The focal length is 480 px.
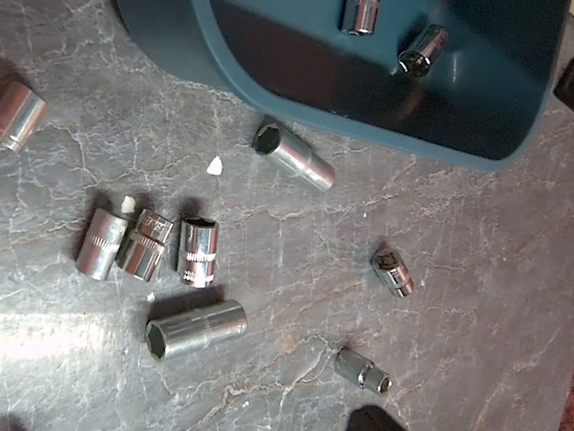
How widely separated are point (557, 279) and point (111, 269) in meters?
0.523

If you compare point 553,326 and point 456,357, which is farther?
point 553,326

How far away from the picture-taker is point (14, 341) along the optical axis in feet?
0.558

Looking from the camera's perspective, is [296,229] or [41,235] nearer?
[41,235]

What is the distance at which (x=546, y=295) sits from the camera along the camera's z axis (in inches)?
23.21

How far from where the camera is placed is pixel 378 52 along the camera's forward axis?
0.294 m

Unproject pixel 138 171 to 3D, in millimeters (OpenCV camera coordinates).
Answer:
(-62, -17, 195)

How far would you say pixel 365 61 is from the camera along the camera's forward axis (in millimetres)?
287

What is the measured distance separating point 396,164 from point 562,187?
28.3 cm

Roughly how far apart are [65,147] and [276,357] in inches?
6.85

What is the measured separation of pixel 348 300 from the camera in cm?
33.4

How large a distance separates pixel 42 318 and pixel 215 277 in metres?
0.089

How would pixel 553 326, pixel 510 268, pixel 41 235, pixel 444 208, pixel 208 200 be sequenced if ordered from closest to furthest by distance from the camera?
pixel 41 235 → pixel 208 200 → pixel 444 208 → pixel 510 268 → pixel 553 326

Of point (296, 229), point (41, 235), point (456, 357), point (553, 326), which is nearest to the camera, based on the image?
point (41, 235)

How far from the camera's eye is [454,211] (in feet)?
1.350

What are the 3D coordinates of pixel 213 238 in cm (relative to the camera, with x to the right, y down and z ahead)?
(-3.3, 0.9, 21.4)

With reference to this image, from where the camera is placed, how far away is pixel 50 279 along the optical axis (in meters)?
0.176

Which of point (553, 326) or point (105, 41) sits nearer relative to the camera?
point (105, 41)

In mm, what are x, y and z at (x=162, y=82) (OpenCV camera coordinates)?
(-51, -52, 194)

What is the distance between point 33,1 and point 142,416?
0.583 feet

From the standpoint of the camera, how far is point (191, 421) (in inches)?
9.96

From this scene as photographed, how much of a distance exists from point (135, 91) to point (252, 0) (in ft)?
0.229

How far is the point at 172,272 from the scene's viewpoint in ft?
0.728
